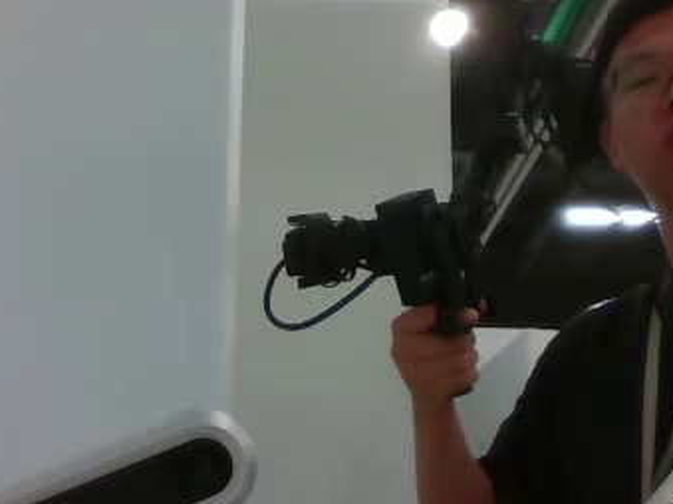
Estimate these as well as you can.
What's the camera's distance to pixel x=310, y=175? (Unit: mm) Estimated at 1822 millimetres.
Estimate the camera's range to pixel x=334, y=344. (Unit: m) 1.671 metres, roughly.
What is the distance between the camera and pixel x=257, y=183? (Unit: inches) That's 71.5 inches.
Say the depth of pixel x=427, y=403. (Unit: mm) 1046 millimetres or so.
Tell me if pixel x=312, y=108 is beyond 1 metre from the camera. Yes.
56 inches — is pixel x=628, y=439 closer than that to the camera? Yes.
